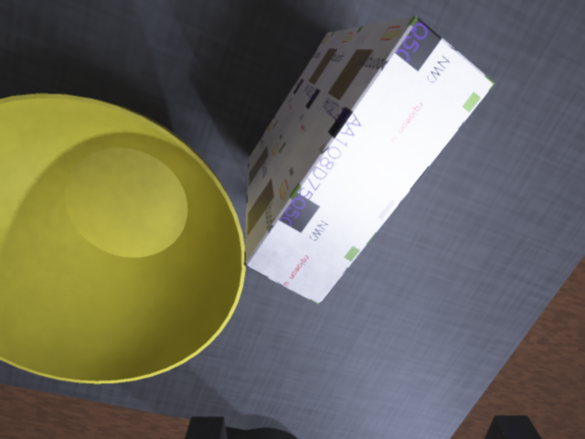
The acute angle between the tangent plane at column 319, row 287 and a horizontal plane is 0°.
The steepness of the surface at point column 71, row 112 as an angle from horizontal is 64°.
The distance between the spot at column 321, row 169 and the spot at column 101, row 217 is 21 cm.
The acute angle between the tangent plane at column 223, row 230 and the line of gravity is 27°.
